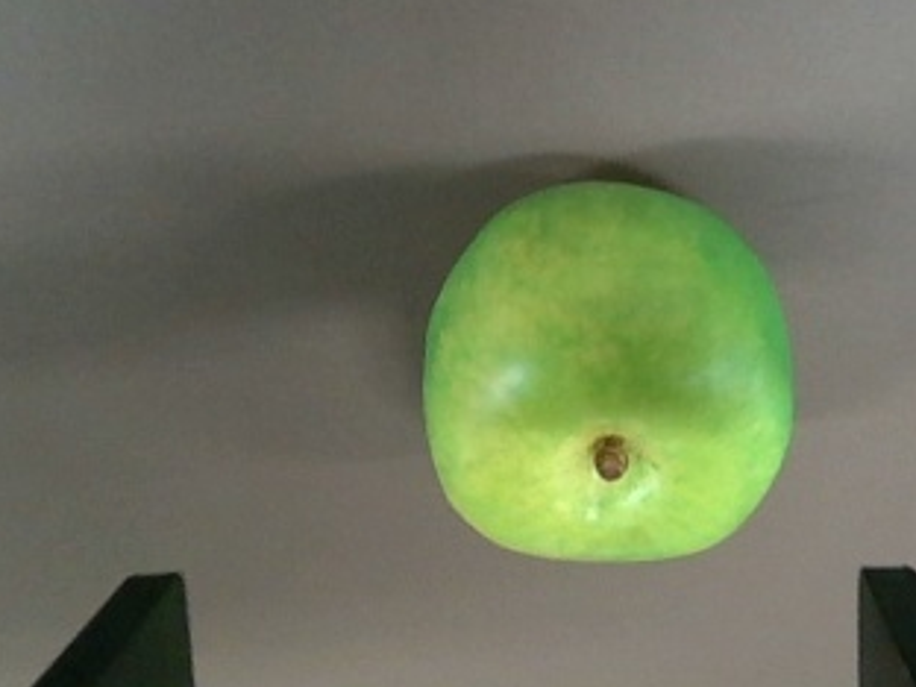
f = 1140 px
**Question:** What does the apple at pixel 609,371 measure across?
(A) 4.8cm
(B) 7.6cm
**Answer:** B

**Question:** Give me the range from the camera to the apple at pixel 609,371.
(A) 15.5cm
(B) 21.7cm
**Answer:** B

